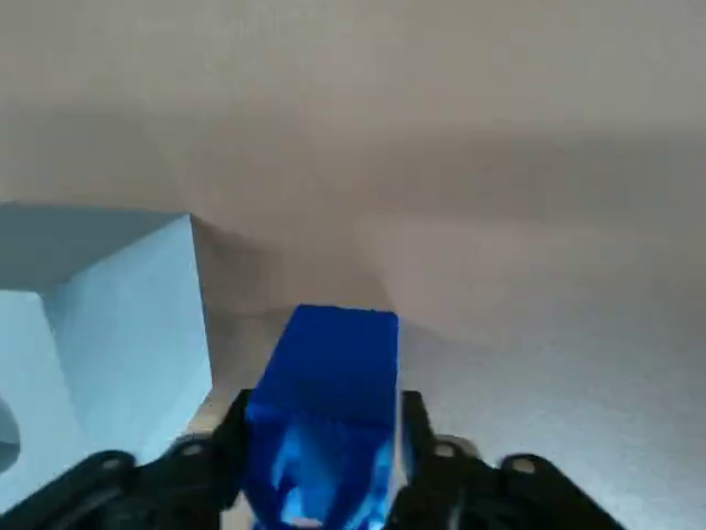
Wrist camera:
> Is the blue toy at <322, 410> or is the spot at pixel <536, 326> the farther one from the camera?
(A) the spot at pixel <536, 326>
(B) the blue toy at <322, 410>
(A) the spot at pixel <536, 326>
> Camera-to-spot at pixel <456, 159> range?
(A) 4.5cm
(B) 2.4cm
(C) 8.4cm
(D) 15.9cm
(D) 15.9cm
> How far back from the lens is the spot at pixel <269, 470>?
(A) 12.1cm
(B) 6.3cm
(A) 12.1cm
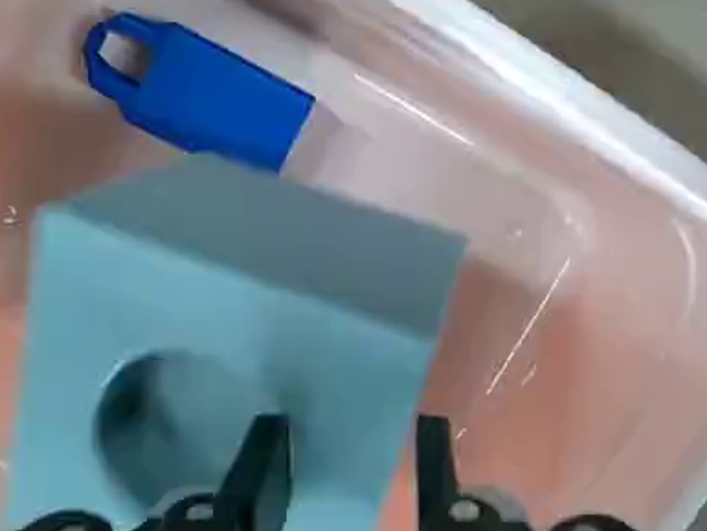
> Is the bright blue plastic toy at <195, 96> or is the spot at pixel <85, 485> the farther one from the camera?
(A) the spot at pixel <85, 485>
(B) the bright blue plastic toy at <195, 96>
(B) the bright blue plastic toy at <195, 96>
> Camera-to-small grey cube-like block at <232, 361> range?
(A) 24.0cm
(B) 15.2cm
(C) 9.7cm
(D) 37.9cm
(B) 15.2cm
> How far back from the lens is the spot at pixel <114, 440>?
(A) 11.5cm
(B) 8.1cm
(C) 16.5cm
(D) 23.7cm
(C) 16.5cm
